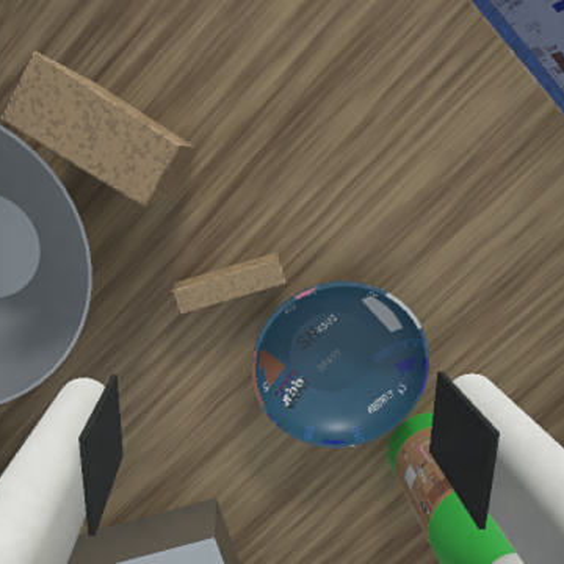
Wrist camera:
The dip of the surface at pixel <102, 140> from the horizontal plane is 0 deg.
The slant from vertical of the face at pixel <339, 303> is 61 deg.
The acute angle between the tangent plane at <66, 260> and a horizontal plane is 51 deg.
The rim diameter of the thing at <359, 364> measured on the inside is 9.1 cm.
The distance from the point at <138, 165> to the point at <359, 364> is 17.6 cm.
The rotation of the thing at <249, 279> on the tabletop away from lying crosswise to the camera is 16 deg.
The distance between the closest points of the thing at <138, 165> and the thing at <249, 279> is 4.8 cm.
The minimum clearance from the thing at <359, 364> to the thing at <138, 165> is 8.1 cm.
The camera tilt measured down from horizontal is 75 deg.
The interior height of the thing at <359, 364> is 2.3 cm.
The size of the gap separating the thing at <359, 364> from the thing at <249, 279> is 0.7 cm.
